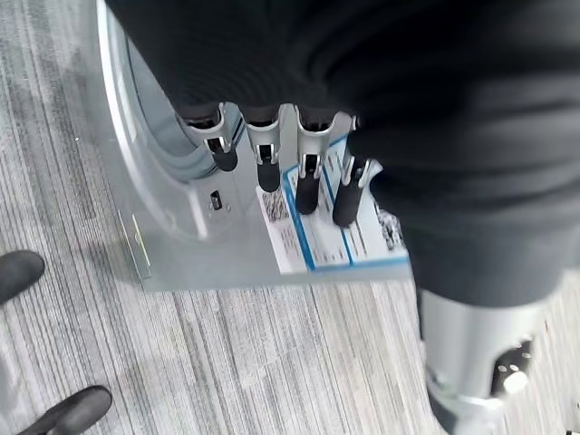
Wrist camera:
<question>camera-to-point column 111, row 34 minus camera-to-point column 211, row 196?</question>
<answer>approx. 11.3 cm</answer>
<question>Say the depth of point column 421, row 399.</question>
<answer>approx. 107.6 cm</answer>
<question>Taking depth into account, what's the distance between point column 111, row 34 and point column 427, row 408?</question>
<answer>approx. 139.4 cm</answer>
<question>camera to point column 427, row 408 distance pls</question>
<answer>approx. 108.8 cm</answer>
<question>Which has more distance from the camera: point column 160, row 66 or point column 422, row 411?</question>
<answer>point column 422, row 411</answer>
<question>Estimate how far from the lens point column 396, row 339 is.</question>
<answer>approx. 103.7 cm</answer>
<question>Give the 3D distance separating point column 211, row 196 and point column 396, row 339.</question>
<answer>approx. 98.5 cm</answer>
